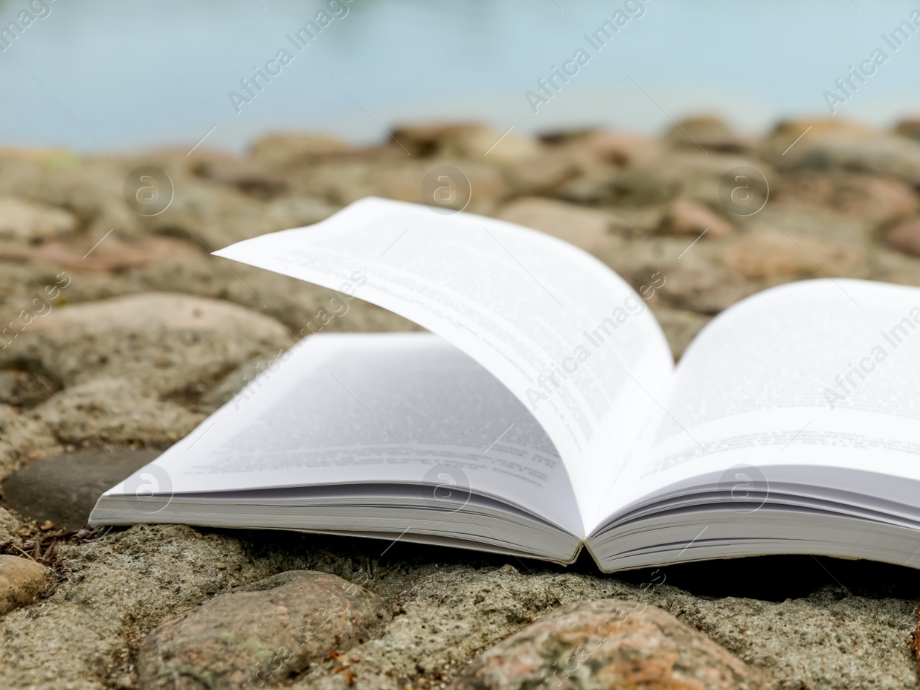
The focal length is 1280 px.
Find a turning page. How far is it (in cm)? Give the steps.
Position in the image: (501, 314)
Endpoints: (248, 240), (662, 397)
Span in pixels = sqrt((662 - 248)**2 + (397 - 240)**2) = 443 px
Real span ~ 12.1 cm
Distance from the camera = focal length * real span / span in pixels = 1280 * 12.1 / 443 = 35.0 cm
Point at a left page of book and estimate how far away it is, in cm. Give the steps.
Position in the image: (372, 433)
Endpoints: (116, 486), (551, 443)
Span in pixels = sqrt((551 - 116)**2 + (486 - 443)**2) = 437 px
Real span ~ 12.0 cm
Distance from the camera = focal length * real span / span in pixels = 1280 * 12.0 / 437 = 35.1 cm
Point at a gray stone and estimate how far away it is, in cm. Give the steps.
Position in the image: (256, 636)
Endpoints: (140, 676), (380, 598)
Span in pixels = sqrt((380 - 140)**2 + (676 - 598)**2) = 252 px
Real span ~ 5.7 cm
Distance from the camera = focal length * real span / span in pixels = 1280 * 5.7 / 252 = 29.0 cm
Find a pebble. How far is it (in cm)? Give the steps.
Position in the image: (162, 318)
Endpoints: (31, 323), (288, 330)
Span in pixels = sqrt((288 - 31)**2 + (330 - 323)**2) = 257 px
Real span ~ 9.4 cm
Distance from the camera = focal length * real span / span in pixels = 1280 * 9.4 / 257 = 46.8 cm
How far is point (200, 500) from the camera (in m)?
0.334
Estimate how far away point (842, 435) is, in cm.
32.0
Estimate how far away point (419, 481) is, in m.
0.325
